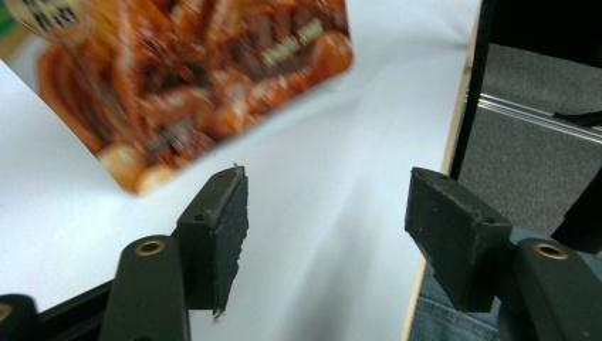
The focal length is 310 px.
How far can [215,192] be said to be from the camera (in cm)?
8.3

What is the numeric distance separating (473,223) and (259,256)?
107 millimetres

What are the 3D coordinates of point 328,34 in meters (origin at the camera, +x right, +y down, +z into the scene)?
(0.018, -0.092, 0.207)

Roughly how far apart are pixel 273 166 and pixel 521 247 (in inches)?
5.44

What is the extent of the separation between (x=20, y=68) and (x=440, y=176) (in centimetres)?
17.8

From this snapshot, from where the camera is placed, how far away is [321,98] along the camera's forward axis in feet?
0.733

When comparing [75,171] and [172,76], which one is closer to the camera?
[172,76]

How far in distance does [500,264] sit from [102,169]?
199 mm

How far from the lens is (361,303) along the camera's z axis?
142mm

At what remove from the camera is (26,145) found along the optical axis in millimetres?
192

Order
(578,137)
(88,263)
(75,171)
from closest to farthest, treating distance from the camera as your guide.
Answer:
(88,263) → (75,171) → (578,137)

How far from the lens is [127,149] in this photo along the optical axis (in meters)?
0.161

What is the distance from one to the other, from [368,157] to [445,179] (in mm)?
101

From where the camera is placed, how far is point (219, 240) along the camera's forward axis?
72 mm

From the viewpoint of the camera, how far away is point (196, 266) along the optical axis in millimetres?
70

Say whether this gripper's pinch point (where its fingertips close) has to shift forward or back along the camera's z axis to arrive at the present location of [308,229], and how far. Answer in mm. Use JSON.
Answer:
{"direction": "forward", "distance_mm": 50}

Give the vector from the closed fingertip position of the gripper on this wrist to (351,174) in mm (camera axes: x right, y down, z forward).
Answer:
(20, -5, 71)

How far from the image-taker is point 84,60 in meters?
0.137

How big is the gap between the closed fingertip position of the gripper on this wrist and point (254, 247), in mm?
63

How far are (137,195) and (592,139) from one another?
1274 mm

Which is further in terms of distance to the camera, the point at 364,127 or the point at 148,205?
the point at 364,127

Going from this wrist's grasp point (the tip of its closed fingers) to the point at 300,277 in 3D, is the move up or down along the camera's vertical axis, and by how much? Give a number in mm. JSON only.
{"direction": "down", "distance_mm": 44}

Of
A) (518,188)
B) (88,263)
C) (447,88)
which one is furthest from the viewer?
(518,188)

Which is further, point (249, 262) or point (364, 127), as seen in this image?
point (364, 127)

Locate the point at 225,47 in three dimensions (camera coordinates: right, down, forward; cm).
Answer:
(-4.2, -6.8, 17.1)

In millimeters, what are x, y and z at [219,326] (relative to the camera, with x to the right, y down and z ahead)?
(-36, 68, 135)

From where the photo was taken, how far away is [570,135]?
96.3 centimetres
